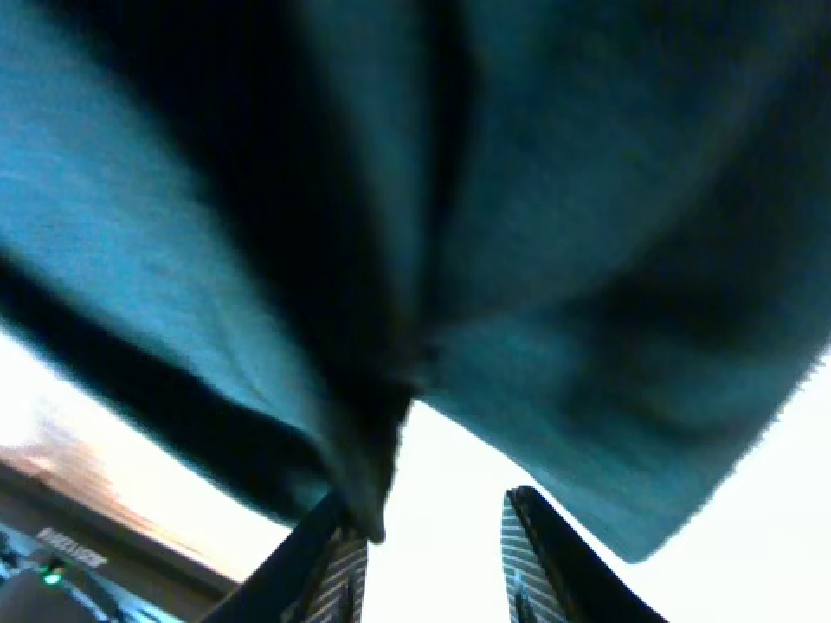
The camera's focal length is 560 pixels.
The remaining forward travel before the fingers are even with the black fabric near [535, 213] is 34 mm.
Relative to where the gripper currently aims, the black fabric near [535, 213] lies 20 mm right and 43 mm up.
